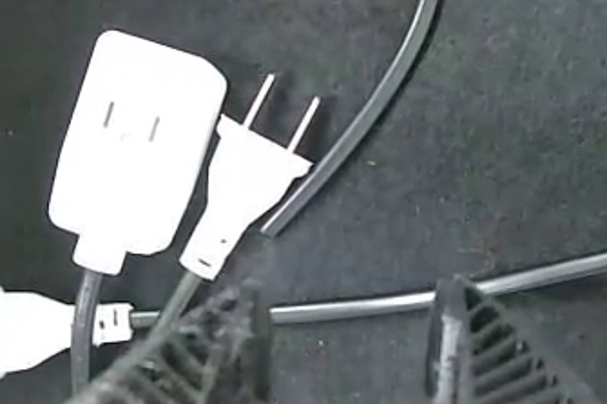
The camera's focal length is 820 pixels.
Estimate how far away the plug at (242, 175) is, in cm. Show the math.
Real size ≈ 2.0 cm
Endpoints: (213, 150), (275, 204)
Size in pixels = √((275 − 213)² + (204 − 150)²) = 82 px
Depth = focal length × real size ÷ size in pixels = 820 × 2.0 ÷ 82 = 20.0 cm
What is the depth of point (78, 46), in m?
0.214
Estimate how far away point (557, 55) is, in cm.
20.1
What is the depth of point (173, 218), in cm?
20.0
